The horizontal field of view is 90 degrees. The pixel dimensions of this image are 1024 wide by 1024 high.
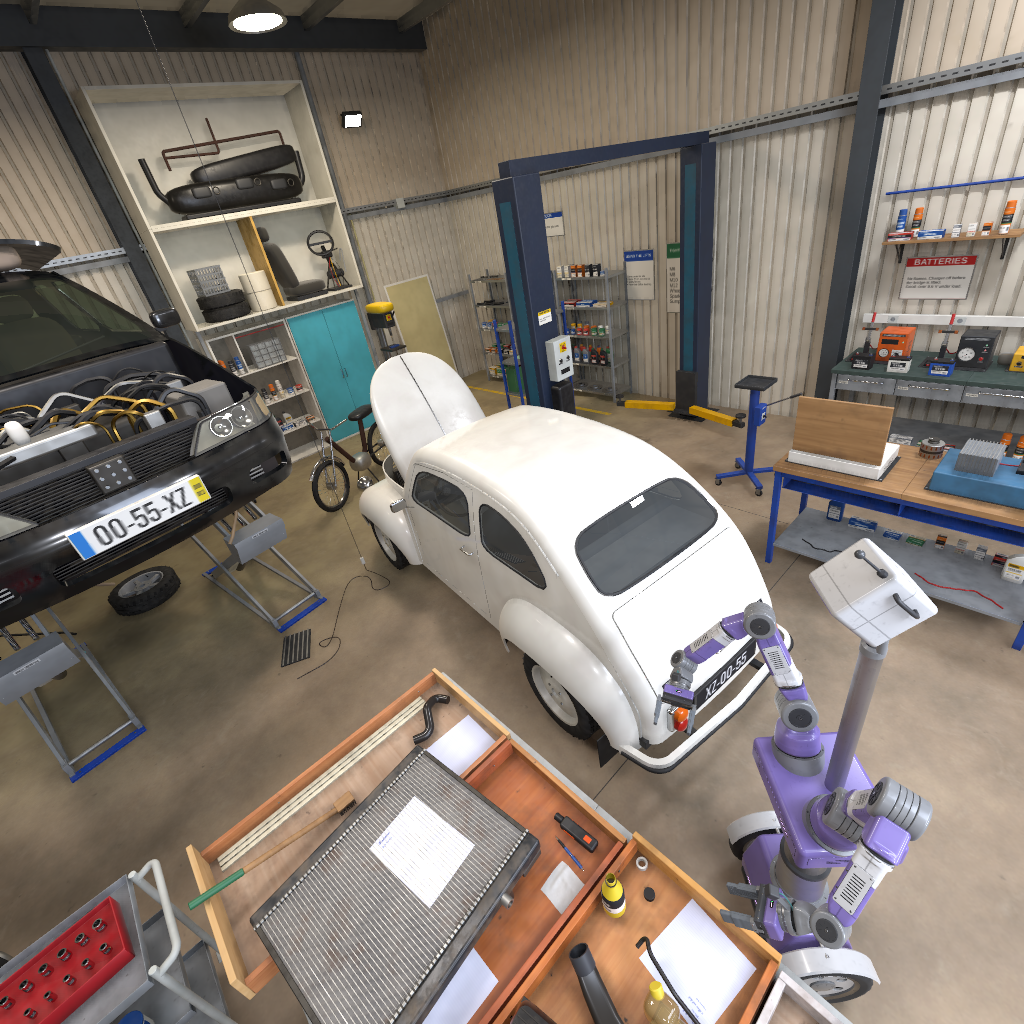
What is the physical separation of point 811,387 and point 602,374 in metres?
2.96

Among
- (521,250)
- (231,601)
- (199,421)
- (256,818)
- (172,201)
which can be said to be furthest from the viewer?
(172,201)

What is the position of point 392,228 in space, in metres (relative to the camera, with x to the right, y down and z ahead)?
(-1.861, -4.415, 7.954)

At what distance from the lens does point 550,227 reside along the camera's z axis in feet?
23.61

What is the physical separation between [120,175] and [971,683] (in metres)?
8.38

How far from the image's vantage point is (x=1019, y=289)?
418.5 centimetres

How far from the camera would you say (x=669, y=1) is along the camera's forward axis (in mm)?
4981

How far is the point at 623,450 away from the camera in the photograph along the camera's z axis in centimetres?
295.4

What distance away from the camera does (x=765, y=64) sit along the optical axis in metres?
4.68

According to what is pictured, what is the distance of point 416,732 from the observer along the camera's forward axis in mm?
2205

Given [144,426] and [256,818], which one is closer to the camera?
[256,818]

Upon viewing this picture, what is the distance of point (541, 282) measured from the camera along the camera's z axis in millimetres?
4081

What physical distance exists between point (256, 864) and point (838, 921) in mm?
1736

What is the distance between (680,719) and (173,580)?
4.88 m

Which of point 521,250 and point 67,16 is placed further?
point 67,16

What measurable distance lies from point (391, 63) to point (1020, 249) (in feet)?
25.81

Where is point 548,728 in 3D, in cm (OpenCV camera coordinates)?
(22.0, 130.7, 308.5)

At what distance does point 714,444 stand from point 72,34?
7.74m

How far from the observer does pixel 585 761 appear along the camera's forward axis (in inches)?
112.99

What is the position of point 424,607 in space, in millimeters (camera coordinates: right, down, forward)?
(-724, 790, 4224)

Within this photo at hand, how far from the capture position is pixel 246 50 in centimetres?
604.7

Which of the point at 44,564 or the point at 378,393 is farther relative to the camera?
the point at 378,393

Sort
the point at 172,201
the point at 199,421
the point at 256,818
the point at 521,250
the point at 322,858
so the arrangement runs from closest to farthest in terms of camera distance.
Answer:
the point at 322,858 < the point at 256,818 < the point at 199,421 < the point at 521,250 < the point at 172,201
